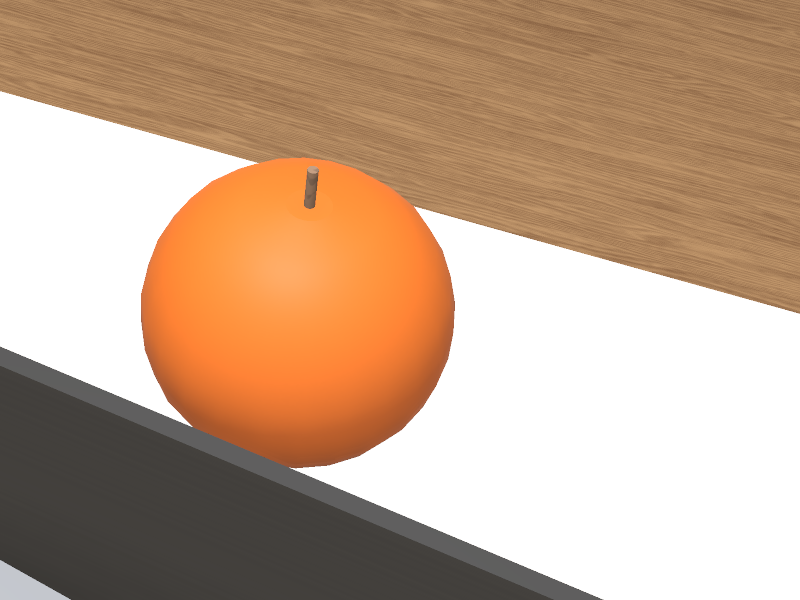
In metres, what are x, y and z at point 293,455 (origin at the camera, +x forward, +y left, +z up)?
(0.378, 0.024, -0.034)

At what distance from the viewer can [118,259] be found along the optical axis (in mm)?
448

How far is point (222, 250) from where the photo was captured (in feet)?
1.201

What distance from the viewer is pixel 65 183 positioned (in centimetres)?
46.7

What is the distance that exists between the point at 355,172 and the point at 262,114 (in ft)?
3.820

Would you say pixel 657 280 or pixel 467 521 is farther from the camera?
pixel 657 280

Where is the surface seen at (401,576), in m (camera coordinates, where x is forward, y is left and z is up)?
(0.308, 0.000, -0.050)

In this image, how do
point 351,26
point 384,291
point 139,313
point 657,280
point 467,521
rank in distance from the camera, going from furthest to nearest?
point 351,26 > point 657,280 > point 139,313 > point 467,521 > point 384,291

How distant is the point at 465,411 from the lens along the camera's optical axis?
42.4cm

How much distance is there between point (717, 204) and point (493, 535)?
1.163 meters

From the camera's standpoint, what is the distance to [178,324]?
369 mm

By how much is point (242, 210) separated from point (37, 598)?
0.127 m

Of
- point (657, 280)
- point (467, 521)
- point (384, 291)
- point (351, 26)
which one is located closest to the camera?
point (384, 291)

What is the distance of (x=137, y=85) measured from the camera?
5.080 feet

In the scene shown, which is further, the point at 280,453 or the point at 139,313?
the point at 139,313

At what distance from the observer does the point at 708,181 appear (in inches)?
60.78

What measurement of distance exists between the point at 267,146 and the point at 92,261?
107.0cm

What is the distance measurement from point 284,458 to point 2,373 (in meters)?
0.081

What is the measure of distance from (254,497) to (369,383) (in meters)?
0.062

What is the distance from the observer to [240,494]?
0.312 meters

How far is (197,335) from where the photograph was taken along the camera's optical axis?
1.198 feet

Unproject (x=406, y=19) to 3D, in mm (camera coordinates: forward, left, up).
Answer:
(1668, -6, 275)
